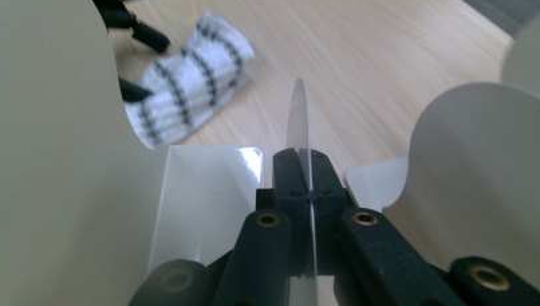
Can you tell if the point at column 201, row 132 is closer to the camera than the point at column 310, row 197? no
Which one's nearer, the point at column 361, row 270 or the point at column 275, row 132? the point at column 361, row 270
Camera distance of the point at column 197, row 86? 28.9 centimetres
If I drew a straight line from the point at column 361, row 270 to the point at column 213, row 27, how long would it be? 31.8 centimetres
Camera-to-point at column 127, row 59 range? 35.7 centimetres
